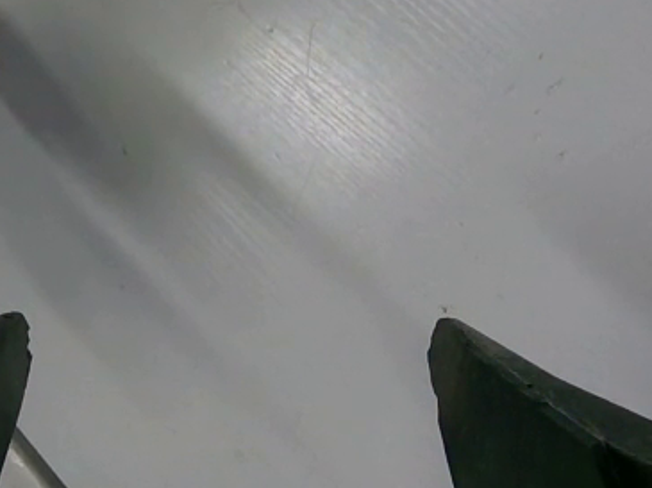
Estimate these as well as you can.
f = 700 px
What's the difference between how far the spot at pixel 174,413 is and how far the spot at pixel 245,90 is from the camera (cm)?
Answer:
About 5.6 cm
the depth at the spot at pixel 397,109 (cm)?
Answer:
About 26.6 cm
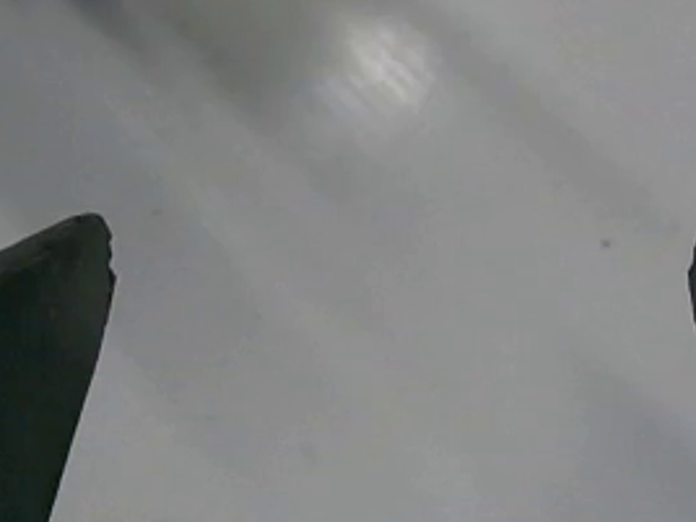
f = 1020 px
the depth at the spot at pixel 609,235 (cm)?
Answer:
About 31.3 cm
